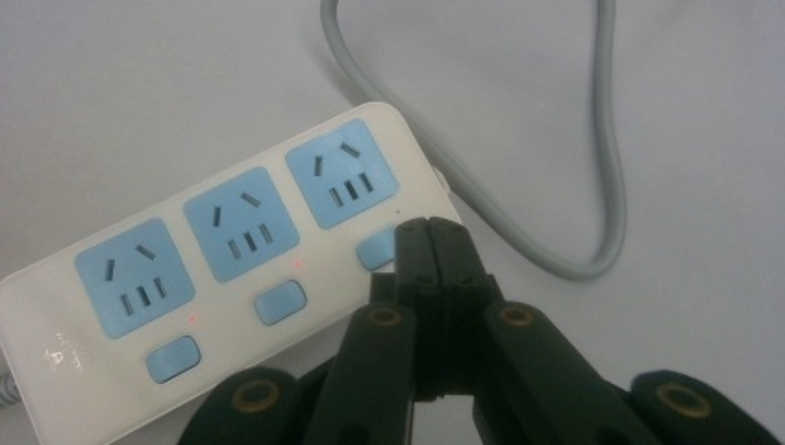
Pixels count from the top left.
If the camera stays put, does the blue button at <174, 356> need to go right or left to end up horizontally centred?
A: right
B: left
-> A
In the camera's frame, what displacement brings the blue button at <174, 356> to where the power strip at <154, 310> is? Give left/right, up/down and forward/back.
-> 0.3 in to the left; 0.6 in up; 0.1 in forward
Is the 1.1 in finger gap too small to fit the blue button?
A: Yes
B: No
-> B
